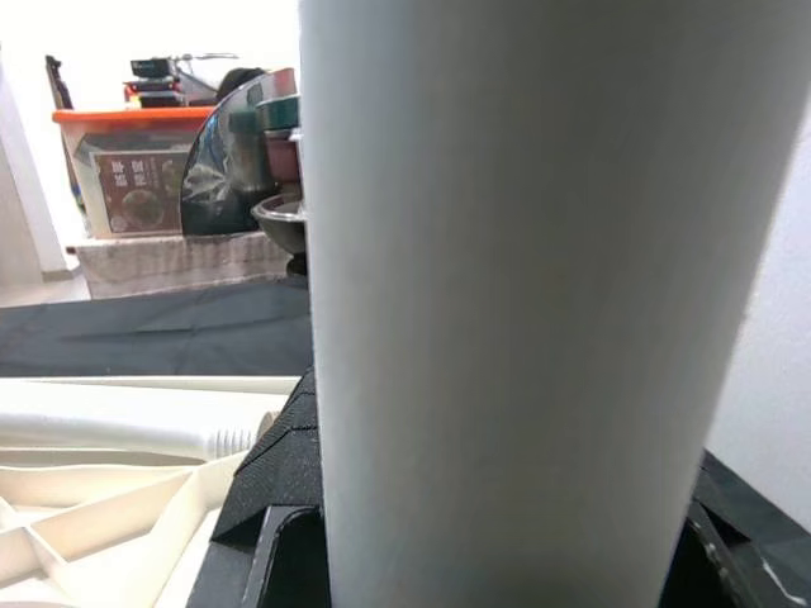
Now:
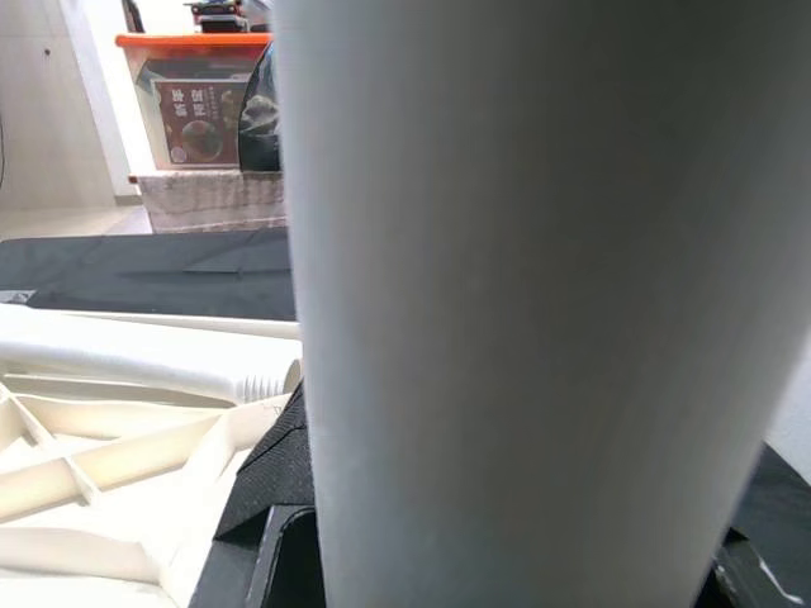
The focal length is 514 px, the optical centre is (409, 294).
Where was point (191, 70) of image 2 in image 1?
[131, 142]
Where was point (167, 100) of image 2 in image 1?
[107, 172]
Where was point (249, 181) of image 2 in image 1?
[192, 246]
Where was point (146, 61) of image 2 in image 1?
[84, 135]
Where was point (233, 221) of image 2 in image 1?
[177, 285]
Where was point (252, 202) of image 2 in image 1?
[196, 265]
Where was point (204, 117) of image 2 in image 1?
[145, 186]
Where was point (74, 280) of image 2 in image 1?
[17, 352]
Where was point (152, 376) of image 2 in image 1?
[118, 433]
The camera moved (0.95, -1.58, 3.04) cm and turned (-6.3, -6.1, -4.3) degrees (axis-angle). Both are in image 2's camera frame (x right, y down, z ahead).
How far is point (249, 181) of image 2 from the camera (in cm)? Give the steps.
Match in image 1: (192, 246)
Lens distortion: small
With the camera's turn undone = (192, 246) rotated by (6.3, 6.1, 4.3) degrees = (257, 177)
Parallax in x = 257 - 249 = 8 px, too small to triangulate
Estimated depth ≈ 109.2 cm
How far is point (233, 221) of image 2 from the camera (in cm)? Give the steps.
Match in image 1: (177, 285)
Lens distortion: small
With the camera's turn undone = (177, 285) rotated by (6.3, 6.1, 4.3) degrees = (242, 215)
Parallax in x = 242 - 233 = 9 px, too small to triangulate
Estimated depth ≈ 112.2 cm
